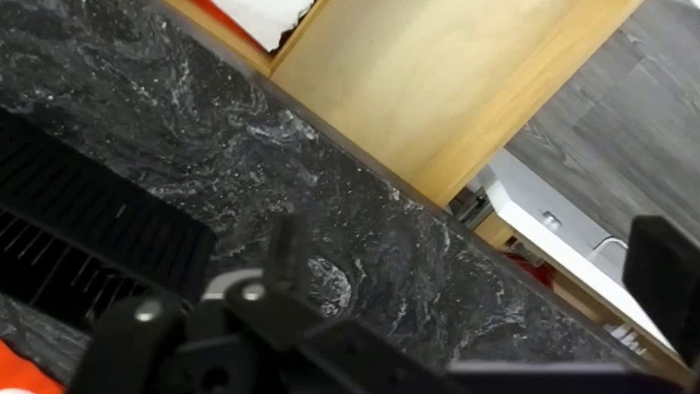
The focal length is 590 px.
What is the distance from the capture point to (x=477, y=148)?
1.950ft

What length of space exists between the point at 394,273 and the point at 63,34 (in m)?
0.326

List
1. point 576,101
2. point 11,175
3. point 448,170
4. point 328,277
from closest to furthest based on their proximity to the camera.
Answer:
point 11,175 < point 328,277 < point 448,170 < point 576,101

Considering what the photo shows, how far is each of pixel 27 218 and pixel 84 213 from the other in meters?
0.042

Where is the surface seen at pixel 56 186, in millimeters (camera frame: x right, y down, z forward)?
(-206, -8, 420)

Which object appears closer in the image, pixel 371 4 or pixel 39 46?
pixel 39 46

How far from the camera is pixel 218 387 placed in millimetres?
117

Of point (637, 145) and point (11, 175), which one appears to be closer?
point (11, 175)

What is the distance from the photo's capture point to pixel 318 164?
18.94 inches

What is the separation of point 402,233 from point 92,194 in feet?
0.811

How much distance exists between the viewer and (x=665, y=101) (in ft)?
4.487

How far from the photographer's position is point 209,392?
11.6 centimetres

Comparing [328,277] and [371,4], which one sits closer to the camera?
[328,277]

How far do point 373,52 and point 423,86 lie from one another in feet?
0.210

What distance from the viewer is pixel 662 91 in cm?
135.8

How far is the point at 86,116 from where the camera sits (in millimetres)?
462

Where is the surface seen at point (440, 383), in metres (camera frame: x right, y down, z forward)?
(0.013, 0.026, 0.085)

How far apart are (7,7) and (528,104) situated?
0.441 m

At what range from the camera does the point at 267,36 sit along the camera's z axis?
55.9 cm

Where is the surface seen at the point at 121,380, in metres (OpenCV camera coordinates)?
(-0.034, 0.028, 0.091)

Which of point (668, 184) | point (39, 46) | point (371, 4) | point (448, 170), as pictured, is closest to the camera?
point (39, 46)

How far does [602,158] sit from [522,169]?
21.4 cm

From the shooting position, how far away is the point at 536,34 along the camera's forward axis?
58.6 centimetres
